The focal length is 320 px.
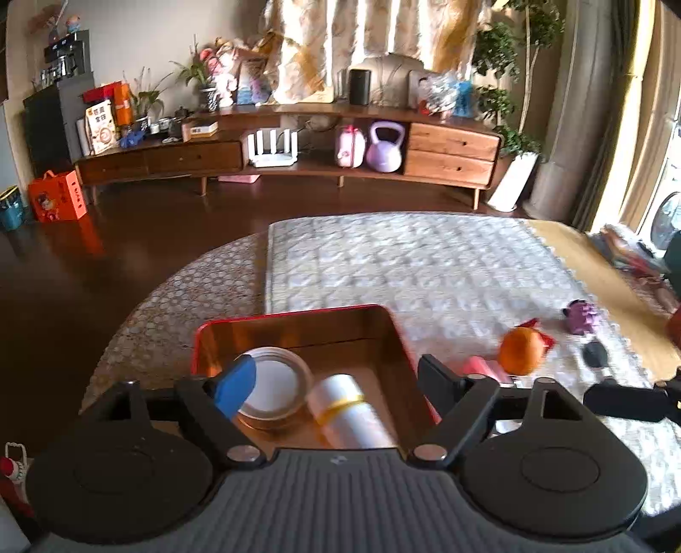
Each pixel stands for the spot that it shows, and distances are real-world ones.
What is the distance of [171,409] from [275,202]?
1655 mm

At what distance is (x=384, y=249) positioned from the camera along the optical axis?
480mm

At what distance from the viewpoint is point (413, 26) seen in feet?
3.95

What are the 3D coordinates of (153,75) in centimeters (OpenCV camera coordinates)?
(-114.8, -129.1, 142.0)

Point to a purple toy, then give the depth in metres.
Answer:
[581, 317], 0.341 metres

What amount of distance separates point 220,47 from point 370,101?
928 millimetres

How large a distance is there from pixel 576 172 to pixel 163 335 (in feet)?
6.73

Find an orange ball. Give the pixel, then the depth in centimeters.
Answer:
(519, 351), 29.1 centimeters

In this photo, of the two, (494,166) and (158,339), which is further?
(494,166)

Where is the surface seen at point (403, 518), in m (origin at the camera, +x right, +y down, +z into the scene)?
(0.011, 0.041, 0.043)

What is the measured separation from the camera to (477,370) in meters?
0.29

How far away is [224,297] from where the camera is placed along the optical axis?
0.40 m

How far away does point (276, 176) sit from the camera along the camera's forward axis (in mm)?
1902

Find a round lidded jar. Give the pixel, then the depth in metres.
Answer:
(275, 383), 0.270 metres

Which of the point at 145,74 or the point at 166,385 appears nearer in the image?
the point at 166,385

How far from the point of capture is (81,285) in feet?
3.66

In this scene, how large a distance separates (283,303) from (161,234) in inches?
52.64

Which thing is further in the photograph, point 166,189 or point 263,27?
point 166,189

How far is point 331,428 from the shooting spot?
0.729ft

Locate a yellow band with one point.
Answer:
[339,408]

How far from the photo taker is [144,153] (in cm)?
142.6

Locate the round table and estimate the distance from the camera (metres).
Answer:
[179,306], 0.379 metres

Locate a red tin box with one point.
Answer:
(385, 313)
